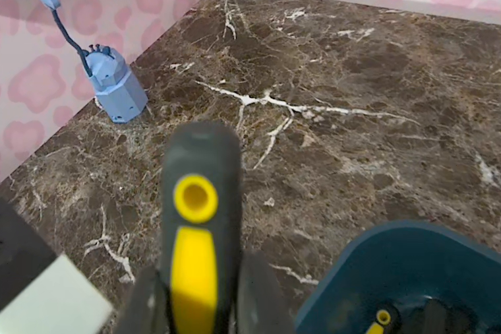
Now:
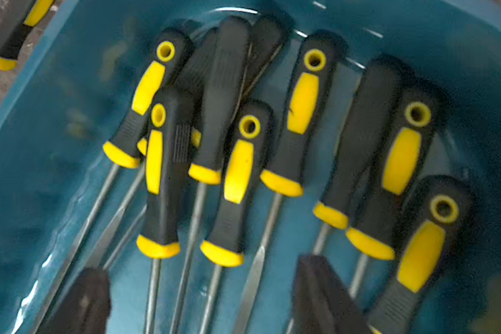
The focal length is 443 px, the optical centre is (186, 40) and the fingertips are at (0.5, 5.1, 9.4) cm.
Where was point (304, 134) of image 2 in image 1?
out of view
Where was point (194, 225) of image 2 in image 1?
out of view
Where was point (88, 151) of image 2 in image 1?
out of view
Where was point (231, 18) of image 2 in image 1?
[434, 301]
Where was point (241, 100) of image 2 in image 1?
out of view
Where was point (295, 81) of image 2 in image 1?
out of view
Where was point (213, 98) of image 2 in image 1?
out of view
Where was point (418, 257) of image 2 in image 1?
out of view
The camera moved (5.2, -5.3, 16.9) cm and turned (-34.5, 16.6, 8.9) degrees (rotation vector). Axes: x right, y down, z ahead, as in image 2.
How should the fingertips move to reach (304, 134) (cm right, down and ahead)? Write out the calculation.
Same point in image 1: out of view, so can't triangulate
Depth ≈ 17.5 cm
Right of the camera ≈ 4.7 cm
Down from the camera ≈ 3.5 cm
Offset = (right, down, depth) - fingertips = (4.7, 3.5, 17.5) - (0.5, 5.1, 9.4) = (4.2, -1.6, 8.1) cm
Between the fingers? no
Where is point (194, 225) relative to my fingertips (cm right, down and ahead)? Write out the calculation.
Same point in image 1: out of view, so can't triangulate
Depth ≈ 18.3 cm
Right of the camera ≈ 0.3 cm
Down from the camera ≈ 7.1 cm
Offset = (right, down, depth) - fingertips = (0.3, 7.1, 18.3) - (0.5, 5.1, 9.4) = (-0.2, 2.0, 8.9) cm
Between the fingers? no
